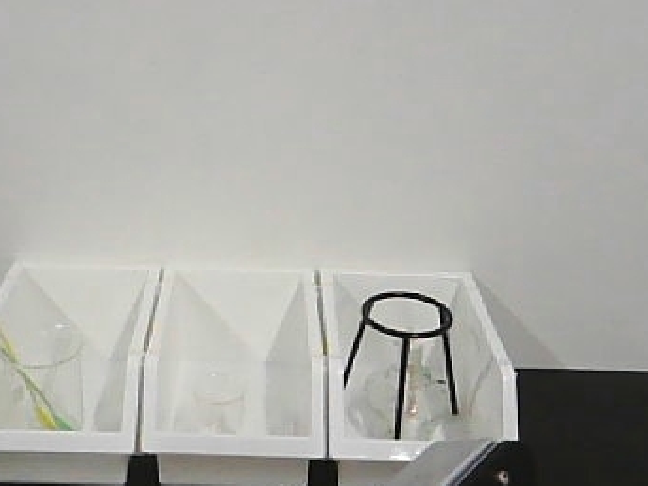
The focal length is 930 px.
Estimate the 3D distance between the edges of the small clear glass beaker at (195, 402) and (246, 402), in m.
0.05
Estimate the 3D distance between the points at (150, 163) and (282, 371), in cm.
25.8
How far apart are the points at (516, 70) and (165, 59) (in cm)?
32.9
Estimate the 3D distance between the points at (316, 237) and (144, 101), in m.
0.22
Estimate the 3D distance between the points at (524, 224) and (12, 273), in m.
0.52
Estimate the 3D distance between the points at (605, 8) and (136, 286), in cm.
51.6
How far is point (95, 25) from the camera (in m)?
0.86
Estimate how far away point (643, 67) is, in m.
0.86
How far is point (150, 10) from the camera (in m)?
0.86
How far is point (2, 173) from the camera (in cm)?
92.4
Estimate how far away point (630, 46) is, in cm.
85.7
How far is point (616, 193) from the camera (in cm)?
91.8
